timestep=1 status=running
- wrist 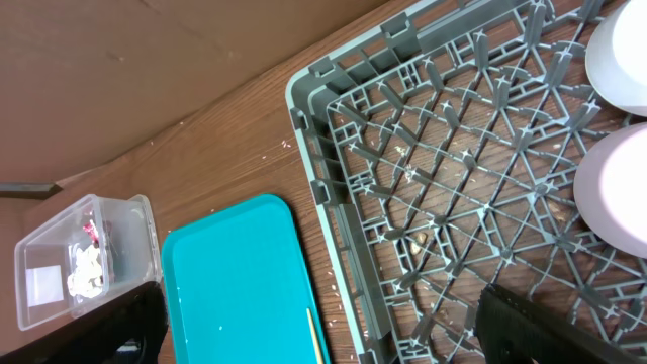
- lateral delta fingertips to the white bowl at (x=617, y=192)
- Measured left/right from the fingertips, the white bowl at (x=617, y=192) sits 234 mm to the right.
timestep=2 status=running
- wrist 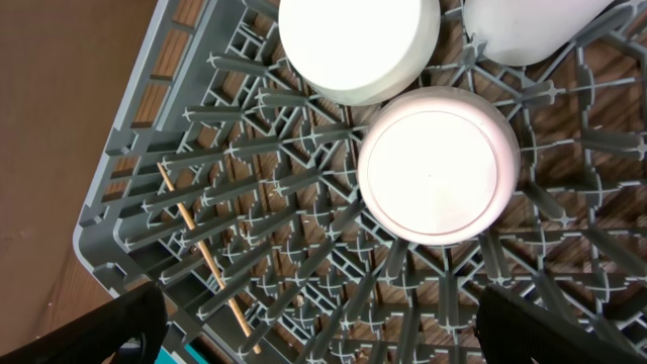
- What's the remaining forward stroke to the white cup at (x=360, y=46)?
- For the fingertips to be even with the white cup at (x=360, y=46), the arm must advance 163 mm.
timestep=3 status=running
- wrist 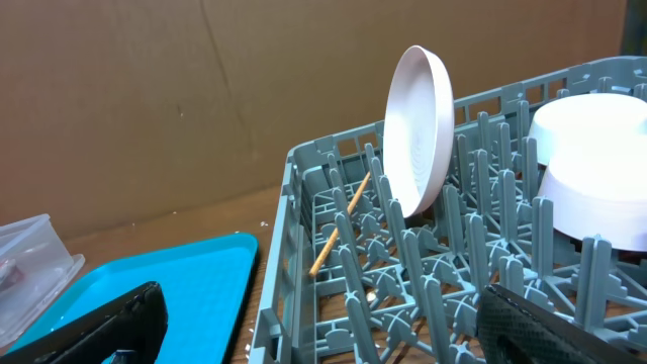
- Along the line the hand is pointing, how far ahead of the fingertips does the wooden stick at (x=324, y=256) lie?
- The forward distance from the fingertips along the tool axis to the wooden stick at (x=324, y=256) is 210 mm.
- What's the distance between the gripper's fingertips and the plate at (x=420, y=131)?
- The separation between the fingertips and the plate at (x=420, y=131) measures 327 mm.
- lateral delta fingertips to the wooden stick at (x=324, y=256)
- The side offset from the fingertips to the wooden stick at (x=324, y=256) works out to 2 mm to the right.
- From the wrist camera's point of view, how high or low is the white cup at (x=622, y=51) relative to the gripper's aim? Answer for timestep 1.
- In the eye-in-hand camera, the up/down gap between the gripper's aim and the white cup at (x=622, y=51) is 57 mm up.
